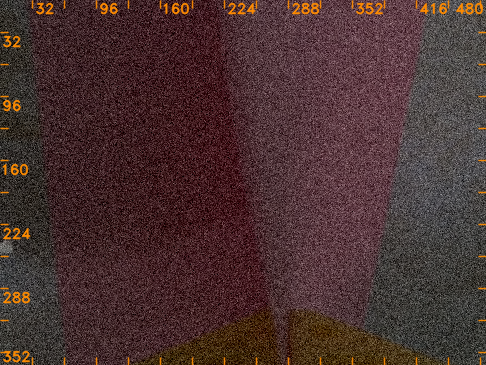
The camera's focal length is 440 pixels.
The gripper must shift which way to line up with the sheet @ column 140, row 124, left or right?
left
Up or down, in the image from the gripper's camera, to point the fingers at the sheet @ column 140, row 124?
It has to go up to point at the sheet @ column 140, row 124.
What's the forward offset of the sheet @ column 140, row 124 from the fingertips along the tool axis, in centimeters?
Around 1.7 centimetres forward.
